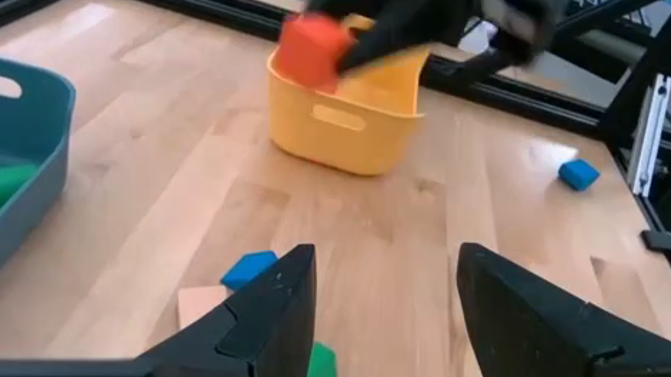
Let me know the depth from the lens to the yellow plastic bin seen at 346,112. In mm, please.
about 379 mm
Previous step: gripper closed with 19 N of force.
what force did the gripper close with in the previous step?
The gripper closed with 19 N of force.
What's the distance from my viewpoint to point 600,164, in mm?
about 562 mm
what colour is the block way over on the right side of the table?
Blue
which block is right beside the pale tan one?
A blue block
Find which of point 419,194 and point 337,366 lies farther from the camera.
point 419,194
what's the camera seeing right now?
A wooden tabletop with plastic bins and several coloured blocks, with black gripper fingers in the foreground and a blurry black arm at the top.
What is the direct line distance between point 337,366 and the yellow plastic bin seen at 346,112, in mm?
about 197 mm
